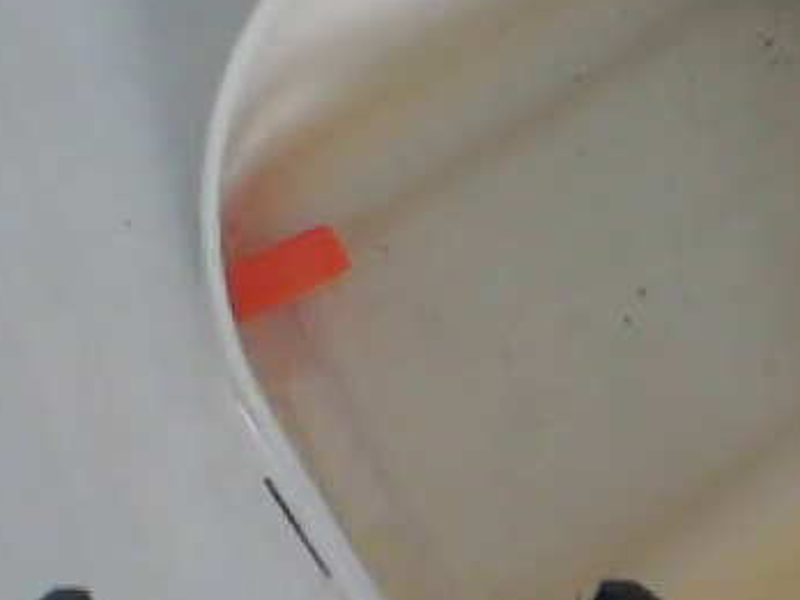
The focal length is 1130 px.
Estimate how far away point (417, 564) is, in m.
0.291
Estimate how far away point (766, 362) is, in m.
0.317
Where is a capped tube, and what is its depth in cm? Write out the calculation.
Position in the image: (288, 272)
Edge pixels: (231, 293), (344, 247)
Apparent span = √((344 - 231)² + (293 - 247)²) = 122 px
Real span ≈ 3.2 cm
Depth = focal length · real span / apparent span = 1130 · 3.2 / 122 = 29.6 cm
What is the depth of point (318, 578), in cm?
28.8
